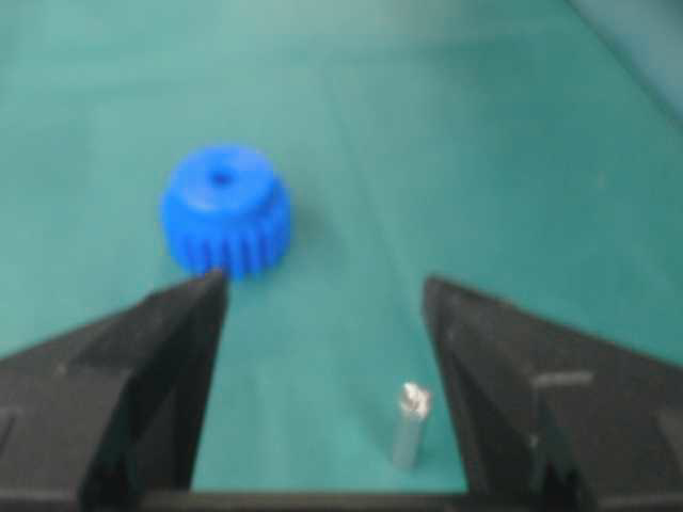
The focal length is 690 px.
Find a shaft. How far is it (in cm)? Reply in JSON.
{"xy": [411, 426], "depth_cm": 26.7}
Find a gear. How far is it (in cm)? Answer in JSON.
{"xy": [225, 209], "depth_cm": 32.9}
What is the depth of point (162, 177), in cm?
40.8
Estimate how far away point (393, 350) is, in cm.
32.9
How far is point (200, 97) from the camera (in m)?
0.46
